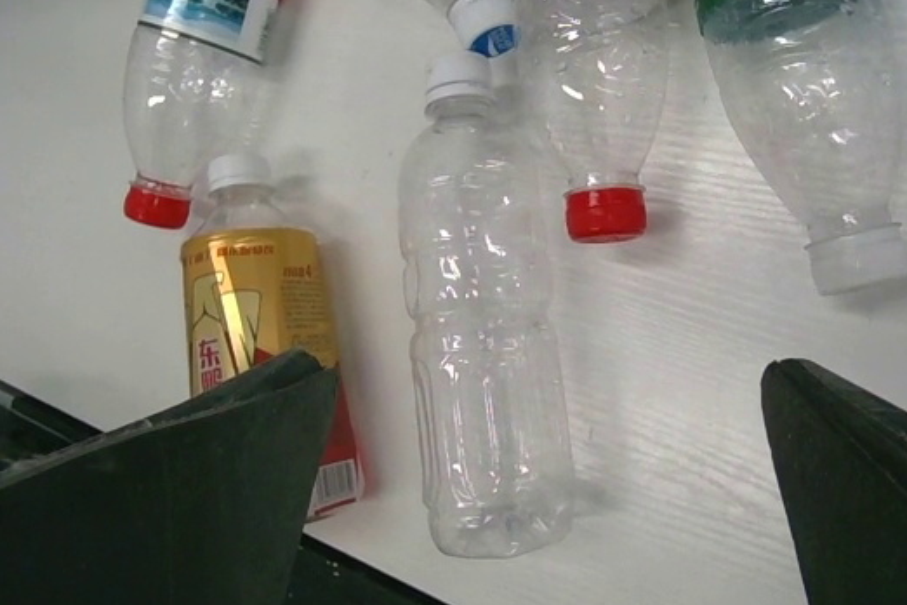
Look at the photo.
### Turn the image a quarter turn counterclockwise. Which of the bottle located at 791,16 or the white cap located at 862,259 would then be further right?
The white cap

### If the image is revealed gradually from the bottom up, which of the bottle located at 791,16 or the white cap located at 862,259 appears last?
The bottle

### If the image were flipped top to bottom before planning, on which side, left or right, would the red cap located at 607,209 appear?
Right

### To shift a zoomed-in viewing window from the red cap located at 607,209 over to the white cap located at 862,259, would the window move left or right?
Right

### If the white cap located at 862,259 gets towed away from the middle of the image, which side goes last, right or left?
Left

